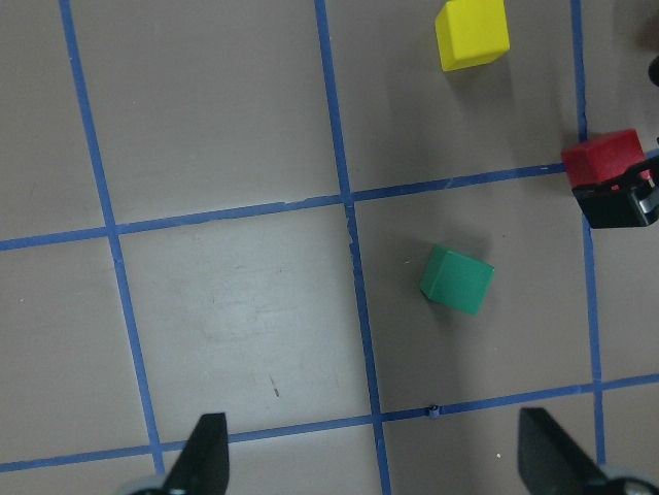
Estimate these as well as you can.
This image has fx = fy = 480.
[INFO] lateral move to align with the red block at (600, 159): 22.8 centimeters right
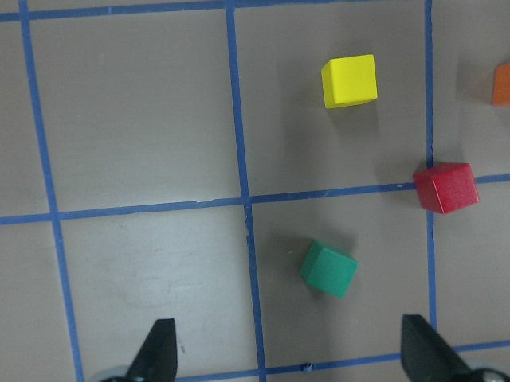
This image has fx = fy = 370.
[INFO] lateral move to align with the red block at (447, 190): 20.9 centimeters right
